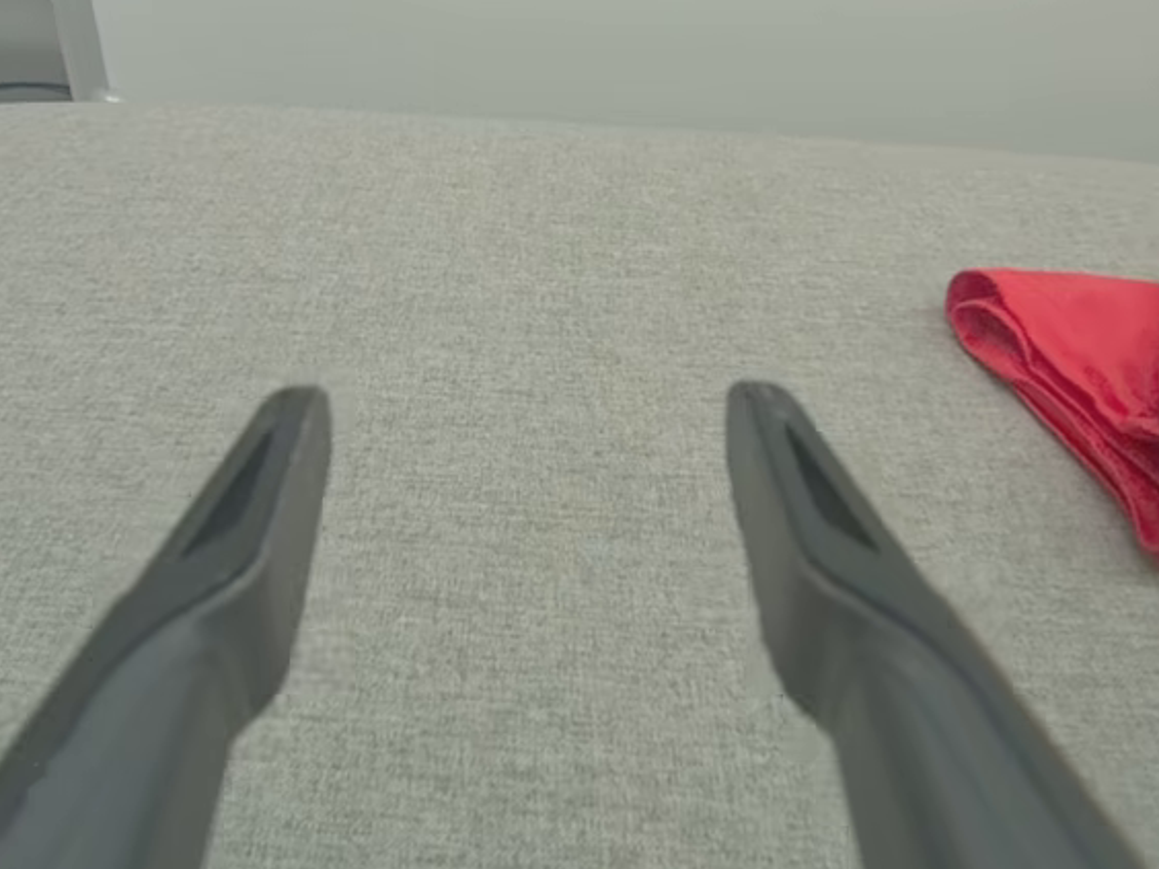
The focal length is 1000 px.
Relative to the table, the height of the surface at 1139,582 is 0 mm.
